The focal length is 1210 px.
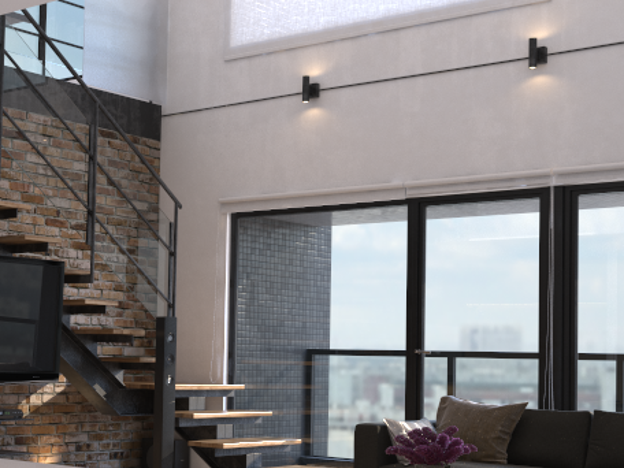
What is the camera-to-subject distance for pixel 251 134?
361 inches

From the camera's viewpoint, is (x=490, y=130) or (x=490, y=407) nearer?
(x=490, y=407)

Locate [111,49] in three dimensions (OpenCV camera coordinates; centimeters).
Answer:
(-152, -140, 920)

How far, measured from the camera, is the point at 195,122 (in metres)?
9.50

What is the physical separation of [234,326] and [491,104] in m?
2.56

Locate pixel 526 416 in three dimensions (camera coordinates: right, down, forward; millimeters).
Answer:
(1234, 1064, 7193)

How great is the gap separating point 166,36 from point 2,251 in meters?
2.83

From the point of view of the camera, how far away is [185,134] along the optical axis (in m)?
9.55

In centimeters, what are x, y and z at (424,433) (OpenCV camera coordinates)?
(50, 89, 546)

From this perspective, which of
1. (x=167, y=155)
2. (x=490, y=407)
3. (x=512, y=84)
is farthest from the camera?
(x=167, y=155)

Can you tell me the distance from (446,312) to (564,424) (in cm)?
138

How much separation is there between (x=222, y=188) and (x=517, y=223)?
2405 millimetres

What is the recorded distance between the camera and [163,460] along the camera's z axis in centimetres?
794

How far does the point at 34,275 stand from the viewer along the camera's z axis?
7.26 m

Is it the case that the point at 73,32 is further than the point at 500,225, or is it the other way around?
the point at 73,32

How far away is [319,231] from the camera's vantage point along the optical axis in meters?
8.81

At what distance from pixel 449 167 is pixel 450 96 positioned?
47 centimetres

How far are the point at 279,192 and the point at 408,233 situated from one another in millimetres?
1109

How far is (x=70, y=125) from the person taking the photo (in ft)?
24.8

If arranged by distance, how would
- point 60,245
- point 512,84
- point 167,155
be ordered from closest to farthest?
point 512,84 → point 60,245 → point 167,155

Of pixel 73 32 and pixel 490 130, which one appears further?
pixel 73 32

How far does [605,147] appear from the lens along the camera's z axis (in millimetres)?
7585

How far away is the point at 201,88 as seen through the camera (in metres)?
9.50
